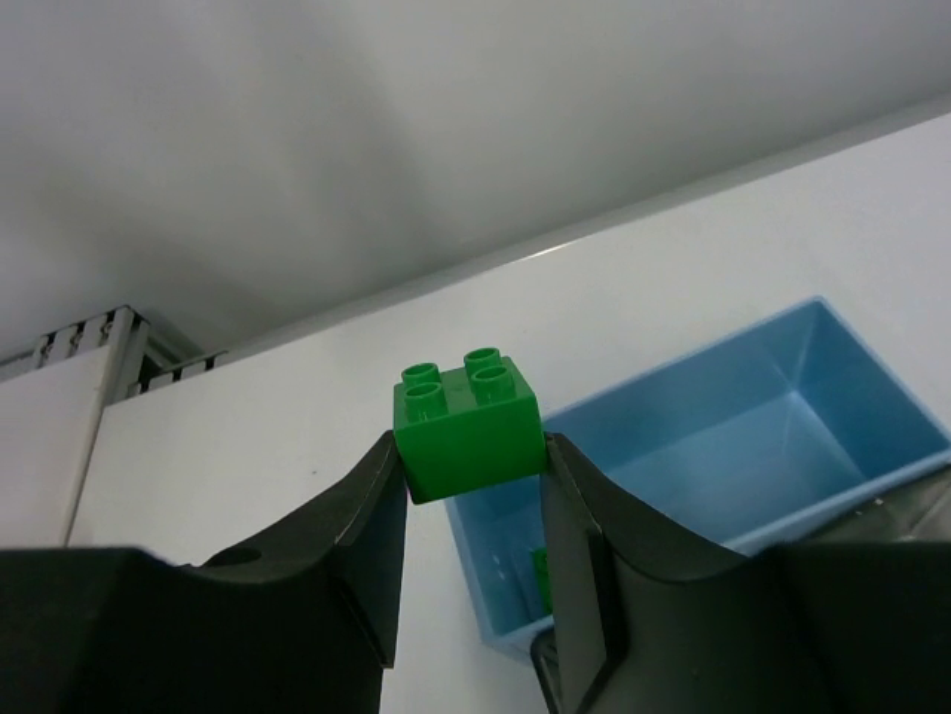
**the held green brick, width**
Probably around 1.2 inches.

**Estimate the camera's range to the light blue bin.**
That's 10.2 inches.

